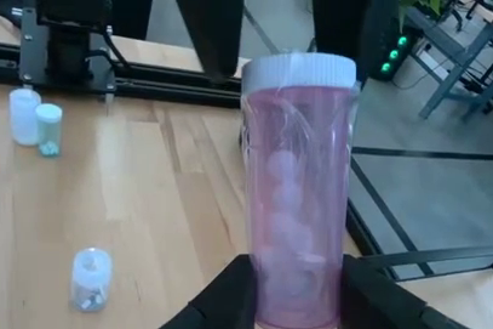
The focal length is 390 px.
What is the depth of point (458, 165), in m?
2.912
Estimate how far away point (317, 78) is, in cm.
8.2
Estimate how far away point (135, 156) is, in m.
0.533
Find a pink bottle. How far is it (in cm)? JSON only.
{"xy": [299, 90], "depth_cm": 8.2}
